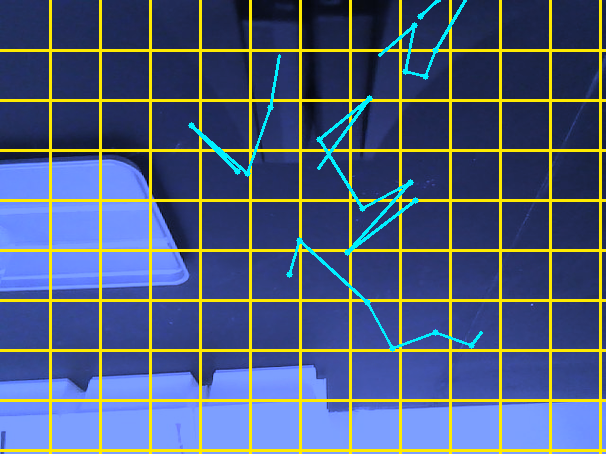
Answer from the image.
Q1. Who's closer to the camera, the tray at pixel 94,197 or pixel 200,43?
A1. Pixel 200,43

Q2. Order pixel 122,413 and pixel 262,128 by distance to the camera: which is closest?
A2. Pixel 262,128

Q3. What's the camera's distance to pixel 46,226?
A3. 34.5 centimetres

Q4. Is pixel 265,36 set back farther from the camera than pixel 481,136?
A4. Nope

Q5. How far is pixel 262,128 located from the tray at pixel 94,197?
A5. 25.8 centimetres

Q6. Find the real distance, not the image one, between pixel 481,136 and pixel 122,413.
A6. 48.6 centimetres

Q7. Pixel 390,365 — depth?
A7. 59.9 centimetres

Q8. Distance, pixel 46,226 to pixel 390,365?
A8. 42.4 centimetres

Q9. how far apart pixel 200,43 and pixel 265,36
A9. 1.1 centimetres

